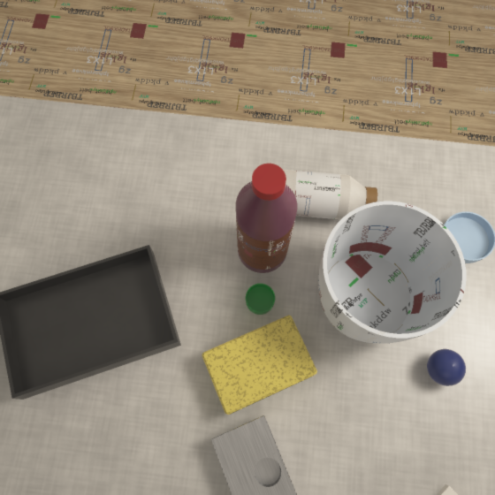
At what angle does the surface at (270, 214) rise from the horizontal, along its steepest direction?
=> 66°.
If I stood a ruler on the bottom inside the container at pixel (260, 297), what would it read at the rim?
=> 1 centimeter.
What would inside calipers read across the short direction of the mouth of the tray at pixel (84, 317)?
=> 11 centimeters.
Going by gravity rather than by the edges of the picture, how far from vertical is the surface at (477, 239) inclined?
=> 90°.
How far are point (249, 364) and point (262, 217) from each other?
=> 17 centimeters.
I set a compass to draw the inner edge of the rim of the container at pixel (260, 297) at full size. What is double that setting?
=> 3 centimeters.
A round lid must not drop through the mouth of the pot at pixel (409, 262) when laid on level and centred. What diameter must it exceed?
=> 13 centimeters.
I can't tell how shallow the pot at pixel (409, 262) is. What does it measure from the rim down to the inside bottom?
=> 12 centimeters.
